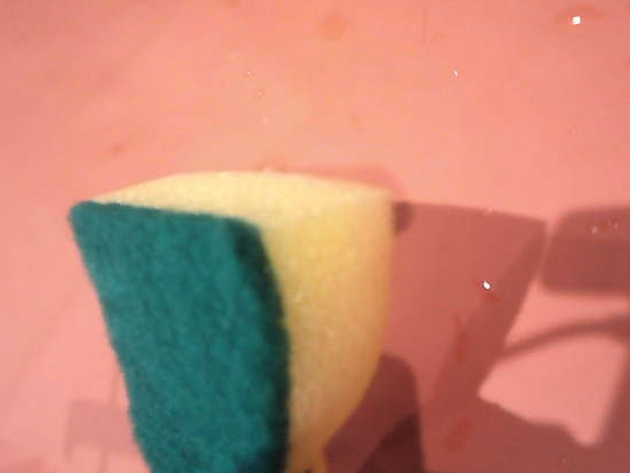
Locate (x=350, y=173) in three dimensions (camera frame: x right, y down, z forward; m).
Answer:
(0.014, -0.025, 0.205)

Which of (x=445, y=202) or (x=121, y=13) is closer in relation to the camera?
(x=445, y=202)

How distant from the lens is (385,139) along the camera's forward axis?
0.20m

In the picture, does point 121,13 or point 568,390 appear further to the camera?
point 121,13

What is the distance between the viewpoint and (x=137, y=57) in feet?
0.97

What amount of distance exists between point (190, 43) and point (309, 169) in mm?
118

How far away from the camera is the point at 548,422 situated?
14.5cm

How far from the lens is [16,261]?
0.28 m

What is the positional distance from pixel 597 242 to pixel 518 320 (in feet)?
0.11

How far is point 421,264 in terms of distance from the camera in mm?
178

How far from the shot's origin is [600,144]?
0.17 m

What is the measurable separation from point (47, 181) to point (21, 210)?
2.2 cm

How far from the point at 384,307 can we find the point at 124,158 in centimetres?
16.7

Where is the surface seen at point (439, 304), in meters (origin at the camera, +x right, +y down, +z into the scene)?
(0.041, 0.022, 0.170)

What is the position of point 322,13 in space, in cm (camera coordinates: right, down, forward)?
(0.4, -10.4, 24.3)

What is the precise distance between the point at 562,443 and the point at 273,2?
0.23 metres

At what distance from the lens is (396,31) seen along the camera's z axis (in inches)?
8.65

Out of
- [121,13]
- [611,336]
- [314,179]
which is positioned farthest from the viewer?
[121,13]

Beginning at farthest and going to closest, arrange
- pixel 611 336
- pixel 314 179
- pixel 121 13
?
pixel 121 13, pixel 314 179, pixel 611 336

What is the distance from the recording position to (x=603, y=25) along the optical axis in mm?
179

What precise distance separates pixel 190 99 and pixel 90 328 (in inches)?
4.70

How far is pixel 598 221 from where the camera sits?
6.19 inches

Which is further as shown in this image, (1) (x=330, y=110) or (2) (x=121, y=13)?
(2) (x=121, y=13)
